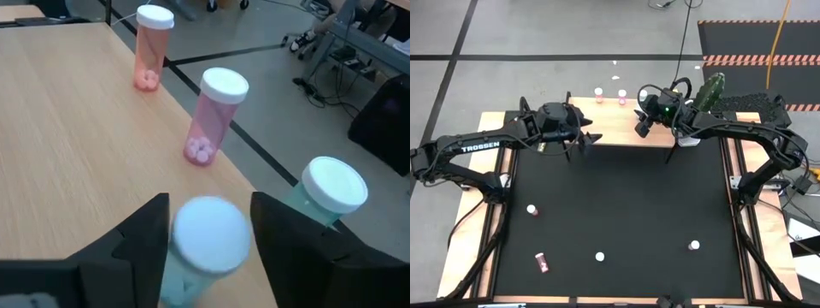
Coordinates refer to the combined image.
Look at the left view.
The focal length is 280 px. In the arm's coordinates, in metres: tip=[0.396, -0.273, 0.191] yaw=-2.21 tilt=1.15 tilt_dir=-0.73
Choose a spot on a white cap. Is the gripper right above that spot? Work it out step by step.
White cap: pixel (207, 233)
Where the gripper would land: (209, 202)
Gap right in the image ≈ -0.005 m
Gap up in the image ≈ -0.019 m
Image right, in the arm's axes = (cos(yaw), sin(yaw)) = (cos(-2.21), sin(-2.21)) = (-0.597, -0.803)
Image up, in the arm's axes = (-sin(yaw), cos(yaw)) = (0.803, -0.597)
Move = gap right × image right + gap up × image up = -0.005 × (-0.597, -0.803) + (-0.019) × (0.803, -0.597) = (-0.012, 0.015) m
Goal = tip + move = (0.396, -0.273) + (-0.012, 0.015) = (0.384, -0.258) m
Distance to move = √((-0.012)² + 0.015²) = 0.019 m
Lined up (within 0.02 m)? 0.019 < 0.02, so yes
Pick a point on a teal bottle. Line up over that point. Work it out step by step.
Teal bottle: pixel (329, 196)
Where the gripper would land: (209, 202)
Gap right in the image ≈ 0.051 m
Gap up in the image ≈ 0.007 m
Image right, in the arm's axes = (cos(yaw), sin(yaw)) = (cos(-2.21), sin(-2.21)) = (-0.597, -0.803)
Image up, in the arm's axes = (-sin(yaw), cos(yaw)) = (0.803, -0.597)
Move = gap right × image right + gap up × image up = 0.051 × (-0.597, -0.803) + 0.007 × (0.803, -0.597) = (-0.025, -0.045) m
Goal = tip + move = (0.396, -0.273) + (-0.025, -0.045) = (0.371, -0.318) m
Distance to move = √((-0.025)² + (-0.045)²) = 0.051 m
Lined up before the move (within 0.02 m)? 0.051 ≥ 0.02, so no
